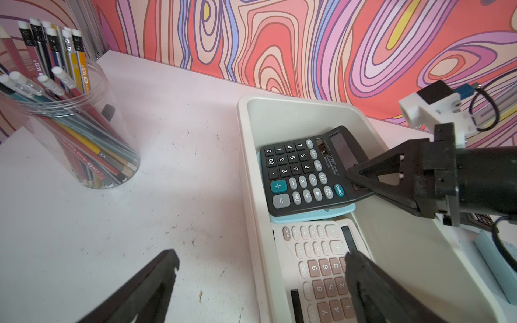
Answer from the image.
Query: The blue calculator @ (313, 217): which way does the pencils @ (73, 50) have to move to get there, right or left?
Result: Right
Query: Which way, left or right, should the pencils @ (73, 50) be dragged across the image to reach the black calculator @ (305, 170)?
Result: Right
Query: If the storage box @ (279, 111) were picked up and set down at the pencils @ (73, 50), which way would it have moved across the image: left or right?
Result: Left
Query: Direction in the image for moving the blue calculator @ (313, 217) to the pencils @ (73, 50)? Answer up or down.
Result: Up
